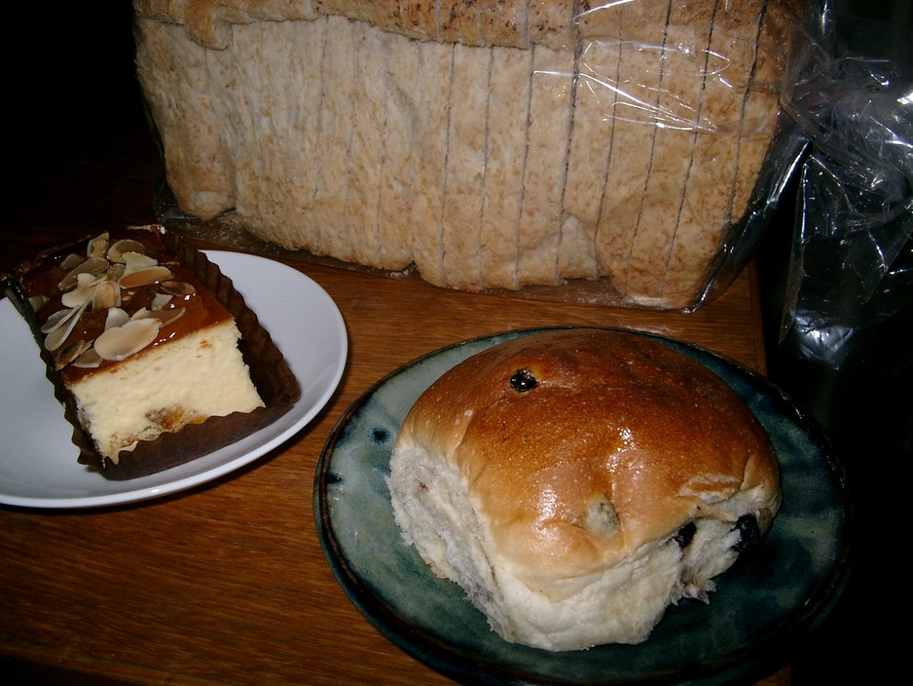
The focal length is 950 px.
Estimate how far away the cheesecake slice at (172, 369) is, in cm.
31.7
